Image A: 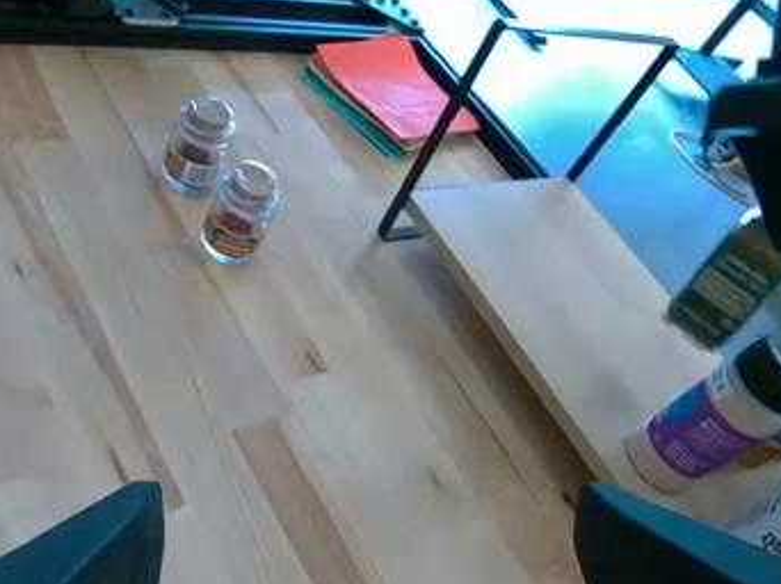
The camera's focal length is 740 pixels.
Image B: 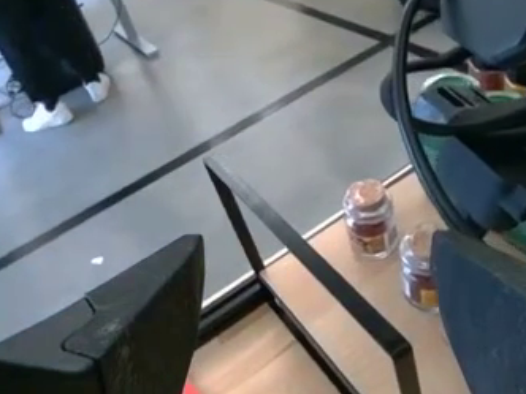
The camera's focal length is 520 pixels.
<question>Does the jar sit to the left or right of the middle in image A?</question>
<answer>Left.</answer>
